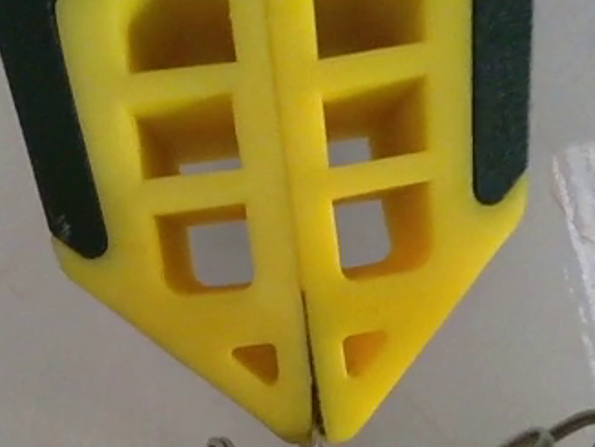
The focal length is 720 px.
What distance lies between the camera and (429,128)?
0.245ft

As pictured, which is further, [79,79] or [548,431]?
[548,431]

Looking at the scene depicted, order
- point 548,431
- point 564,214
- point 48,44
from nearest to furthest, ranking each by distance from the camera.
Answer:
point 48,44 → point 548,431 → point 564,214

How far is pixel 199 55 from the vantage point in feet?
0.276

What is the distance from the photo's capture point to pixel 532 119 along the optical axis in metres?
0.199

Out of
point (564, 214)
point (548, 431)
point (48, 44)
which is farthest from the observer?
point (564, 214)

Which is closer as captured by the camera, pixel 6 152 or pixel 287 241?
pixel 287 241

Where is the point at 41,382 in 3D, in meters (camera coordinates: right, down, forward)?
(-0.064, 0.040, 0.174)

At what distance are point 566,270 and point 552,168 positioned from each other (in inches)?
1.11

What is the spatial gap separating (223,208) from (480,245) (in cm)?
2.8

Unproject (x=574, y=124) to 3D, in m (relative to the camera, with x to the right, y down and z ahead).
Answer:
(0.073, -0.026, 0.198)

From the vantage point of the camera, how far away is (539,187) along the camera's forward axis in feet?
0.628

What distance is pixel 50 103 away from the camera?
0.070 m

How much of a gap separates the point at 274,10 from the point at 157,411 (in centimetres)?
12.5

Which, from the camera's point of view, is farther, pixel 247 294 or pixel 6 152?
pixel 6 152

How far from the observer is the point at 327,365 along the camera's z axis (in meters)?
0.081

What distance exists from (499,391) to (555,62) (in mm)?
94

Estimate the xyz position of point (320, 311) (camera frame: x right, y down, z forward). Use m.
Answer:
(0.002, 0.010, 0.079)

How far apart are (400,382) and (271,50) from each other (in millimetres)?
118

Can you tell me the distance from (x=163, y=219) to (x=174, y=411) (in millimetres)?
106

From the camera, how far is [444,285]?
0.262 ft

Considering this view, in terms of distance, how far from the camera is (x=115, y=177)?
73mm

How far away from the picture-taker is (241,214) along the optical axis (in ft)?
0.258
